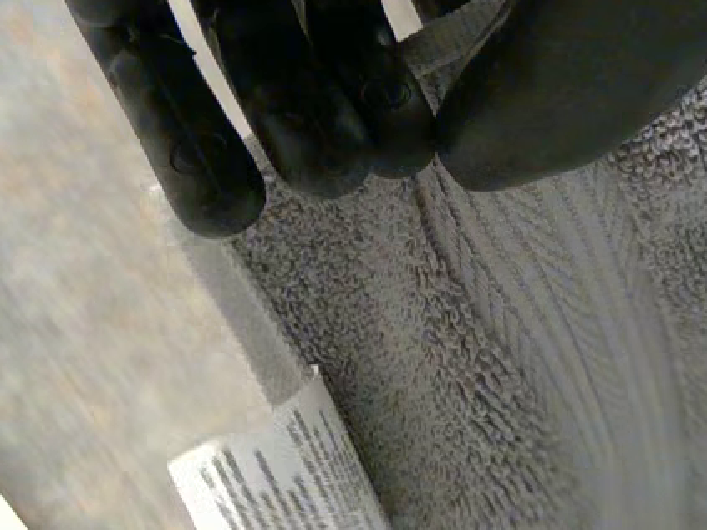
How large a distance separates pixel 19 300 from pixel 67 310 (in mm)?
44

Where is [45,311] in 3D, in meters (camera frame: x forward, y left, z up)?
(0.648, 0.289, -0.043)

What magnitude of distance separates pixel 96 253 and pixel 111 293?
4.1 centimetres

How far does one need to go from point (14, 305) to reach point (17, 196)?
0.102 meters

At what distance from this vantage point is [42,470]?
0.658 meters

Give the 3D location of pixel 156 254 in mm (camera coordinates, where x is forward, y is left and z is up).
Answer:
(658, 191, 11)

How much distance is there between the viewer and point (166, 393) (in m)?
0.668

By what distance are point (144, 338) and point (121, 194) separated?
0.141 meters

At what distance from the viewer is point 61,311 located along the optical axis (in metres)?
0.650

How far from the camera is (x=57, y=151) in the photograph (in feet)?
2.100

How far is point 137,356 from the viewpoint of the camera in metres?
0.662

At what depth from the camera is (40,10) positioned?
0.630m

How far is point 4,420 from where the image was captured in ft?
2.134

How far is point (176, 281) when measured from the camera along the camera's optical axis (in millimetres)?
663

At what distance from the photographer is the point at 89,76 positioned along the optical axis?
2.096 ft

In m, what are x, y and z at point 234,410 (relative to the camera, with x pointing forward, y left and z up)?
(0.678, 0.117, -0.144)

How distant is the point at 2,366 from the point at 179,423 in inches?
6.72

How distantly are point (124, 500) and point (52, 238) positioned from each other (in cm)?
26.3
